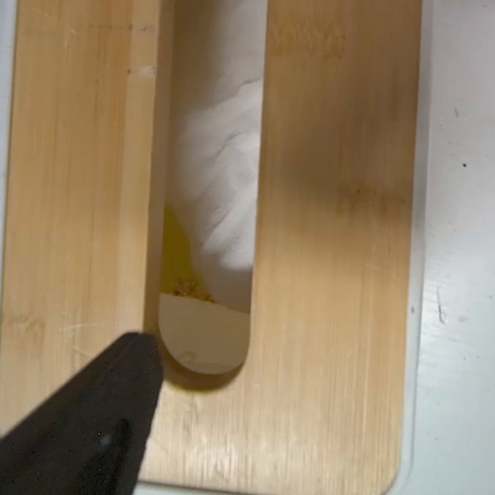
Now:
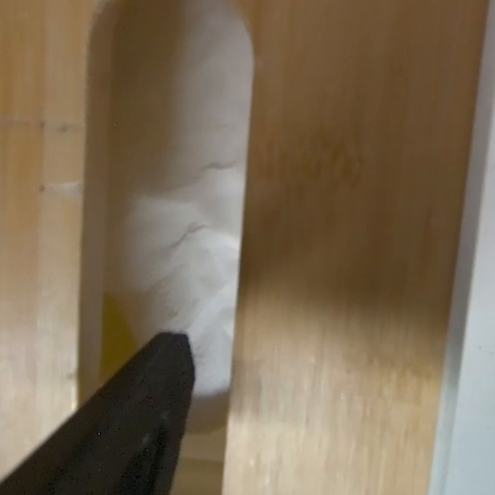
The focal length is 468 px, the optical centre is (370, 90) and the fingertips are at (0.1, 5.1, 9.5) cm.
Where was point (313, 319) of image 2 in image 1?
[313, 165]
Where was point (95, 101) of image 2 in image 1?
[165, 13]
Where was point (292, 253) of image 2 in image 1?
[297, 113]
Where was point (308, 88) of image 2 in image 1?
out of view
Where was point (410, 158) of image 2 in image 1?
[377, 36]
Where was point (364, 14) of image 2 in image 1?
out of view
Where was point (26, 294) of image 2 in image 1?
[116, 151]
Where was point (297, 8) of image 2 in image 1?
out of view
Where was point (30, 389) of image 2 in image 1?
[110, 231]
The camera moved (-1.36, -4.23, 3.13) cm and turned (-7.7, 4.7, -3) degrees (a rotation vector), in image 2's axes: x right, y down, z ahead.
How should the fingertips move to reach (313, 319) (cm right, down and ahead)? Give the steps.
In image 1: (313, 165)
Lens distortion: small
Without the rotation = (313, 165) rotated by (7.7, -4.7, 3) degrees = (272, 98)
Disparity in y = 98 - 319 = -221 px
Pixels from centre = 98 - 90 = 8 px
Depth = (focal length * move down - pixels from centre * move ahead) / disparity = (468 * (-4.23) - 8 * 3.13) / (-221) = (-1979.64 - 25.04) / (-221) = -2004.68 / (-221) = 9.1 cm
Right of the camera ≈ -1.1 cm
Down from the camera ≈ 4.1 cm
Offset = (right, down, depth) - fingertips = (-1.1, 4.1, 9.1) - (0.1, 5.1, 9.5) = (-1.2, -1.0, -0.4) cm
Between the fingers? maybe
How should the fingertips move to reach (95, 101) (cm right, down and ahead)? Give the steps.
In image 1: (165, 13)
Lens distortion: small
Without the rotation = (165, 13) rotated by (7.7, -4.7, 3) degrees = (116, -71)
Disparity in y = -71 - 101 = -172 px
Pixels from centre = -71 - 90 = -161 px
Depth = (focal length * move down - pixels from centre * move ahead) / disparity = (468 * (-4.23) - (-161) * 3.13) / (-172) = (-1979.64 - (-503.93)) / (-172) = -1475.71 / (-172) = 8.6 cm
Right of the camera = (x - centre x) * depth / focal length = (95 - 370) * 8.6 / 468 = -5.1 cm
Down from the camera = (y - centre y) * depth / focal length = (101 - 90) * 8.6 / 468 = 0.2 cm
Offset = (right, down, depth) - fingertips = (-5.1, 0.2, 8.6) - (0.1, 5.1, 9.5) = (-5.2, -4.9, -0.9) cm
Between the fingers? no
